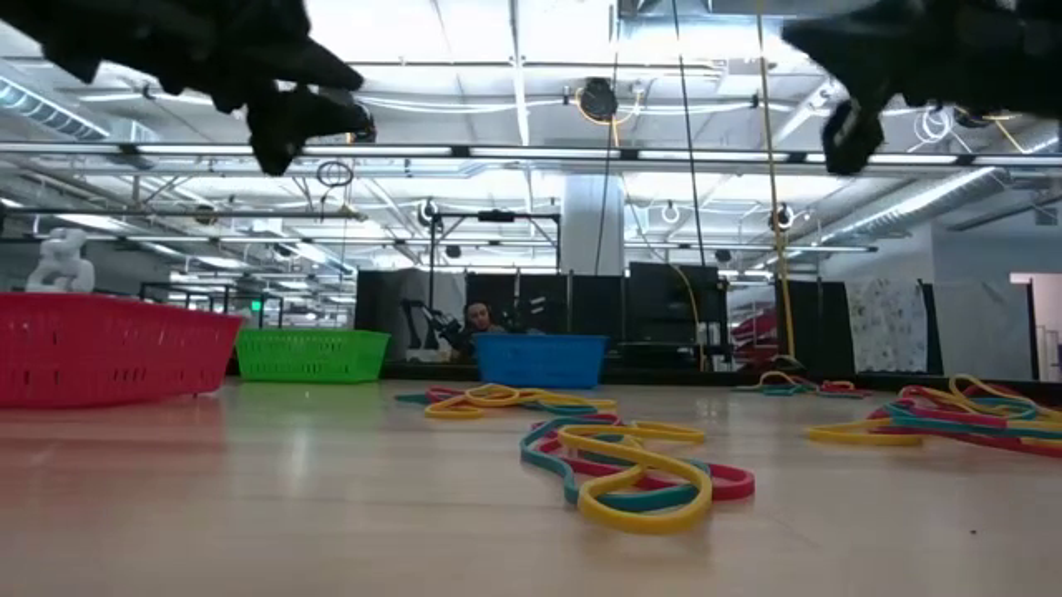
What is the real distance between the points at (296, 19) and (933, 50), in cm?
45.9
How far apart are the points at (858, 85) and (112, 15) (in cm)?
50.4
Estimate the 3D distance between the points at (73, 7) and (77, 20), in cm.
0.8
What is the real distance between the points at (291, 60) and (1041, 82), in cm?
47.8
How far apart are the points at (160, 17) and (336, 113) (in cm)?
12.0
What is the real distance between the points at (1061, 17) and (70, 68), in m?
0.68
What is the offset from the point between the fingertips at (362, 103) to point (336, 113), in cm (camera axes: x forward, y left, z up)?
1.8, 2.5, -0.1
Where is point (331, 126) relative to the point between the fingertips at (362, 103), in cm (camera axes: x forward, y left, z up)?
1.2, 2.7, -1.3
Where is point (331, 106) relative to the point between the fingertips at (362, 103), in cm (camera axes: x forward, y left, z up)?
2.2, 3.0, 0.5
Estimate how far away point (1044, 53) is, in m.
0.34
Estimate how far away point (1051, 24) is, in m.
0.34
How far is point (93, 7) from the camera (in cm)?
35.9
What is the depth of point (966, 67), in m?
0.34
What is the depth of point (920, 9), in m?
0.33
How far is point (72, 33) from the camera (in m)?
0.37
